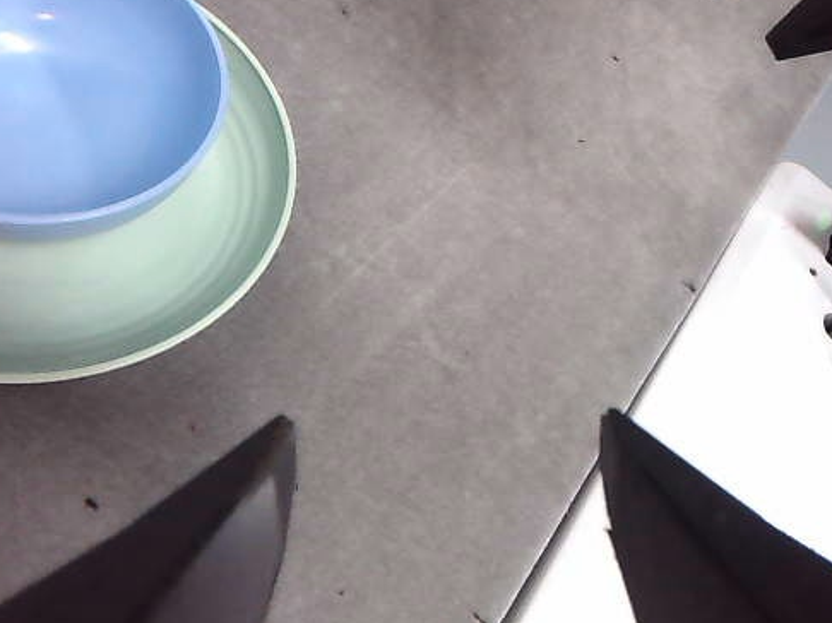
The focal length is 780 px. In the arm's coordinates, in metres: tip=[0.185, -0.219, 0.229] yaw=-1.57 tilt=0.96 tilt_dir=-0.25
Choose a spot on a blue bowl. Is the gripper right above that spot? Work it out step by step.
Blue bowl: at (59, 89)
Spot straight below the gripper: (270, 608)
Error right in the image: about -0.110 m
Error up in the image: about 0.176 m
Image right, in the arm's axes = (cos(yaw), sin(yaw)) = (cos(-1.57), sin(-1.57)) = (0.001, -1.000)
Image up, in the arm's axes = (-sin(yaw), cos(yaw)) = (1.000, 0.001)
Move = error right * image right + error up * image up = -0.110 * (0.001, -1.000) + 0.176 * (1.000, 0.001) = (0.176, 0.110) m
Goal = tip + move = (0.185, -0.219) + (0.176, 0.110) = (0.361, -0.109) m
Distance to move = sqrt(0.176^2 + 0.110^2) = 0.208 m
Lined up (within 0.02 m)? 0.208 >= 0.02, so no
